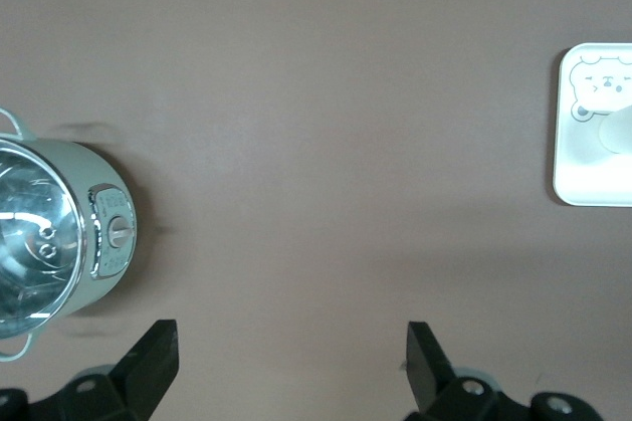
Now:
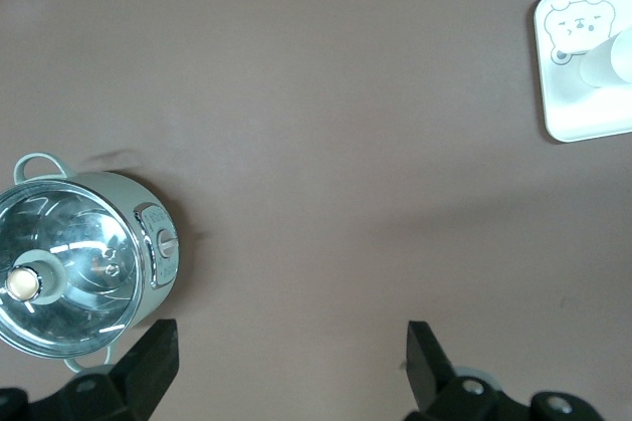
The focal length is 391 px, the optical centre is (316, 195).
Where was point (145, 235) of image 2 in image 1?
[95, 219]
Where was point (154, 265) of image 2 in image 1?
[98, 253]
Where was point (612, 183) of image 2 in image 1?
[614, 258]
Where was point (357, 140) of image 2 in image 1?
[348, 160]
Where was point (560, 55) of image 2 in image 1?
[581, 111]
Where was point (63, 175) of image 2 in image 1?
[19, 137]
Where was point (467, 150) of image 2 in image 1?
[464, 193]
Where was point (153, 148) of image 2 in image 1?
[130, 127]
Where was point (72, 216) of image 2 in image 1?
[26, 183]
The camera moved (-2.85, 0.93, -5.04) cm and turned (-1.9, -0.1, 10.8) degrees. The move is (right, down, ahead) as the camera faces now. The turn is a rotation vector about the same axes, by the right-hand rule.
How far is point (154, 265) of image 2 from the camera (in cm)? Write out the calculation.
Same point in image 1: (98, 253)
Lens distortion: small
With the camera's turn undone = (98, 253) rotated by (1.9, 0.1, -10.8) degrees = (114, 279)
Disparity in x = 114 - 154 = -40 px
Pixels from centre = 114 - 316 = -202 px
Depth = (focal length × move right - pixels from centre × move ahead) / disparity = (391 × (-2.85) - (-202) × (-5.04)) / (-40) = (-1114.35 - 1018.08) / (-40) = -2132.43 / (-40) = 53.3 cm
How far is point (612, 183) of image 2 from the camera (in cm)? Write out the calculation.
Same point in image 1: (614, 258)
Lens distortion: small
With the camera's turn undone = (614, 258) rotated by (1.9, 0.1, -10.8) degrees = (620, 188)
Disparity in x = 620 - 612 = 8 px, too small to triangulate
Estimated depth ≈ 60.0 cm
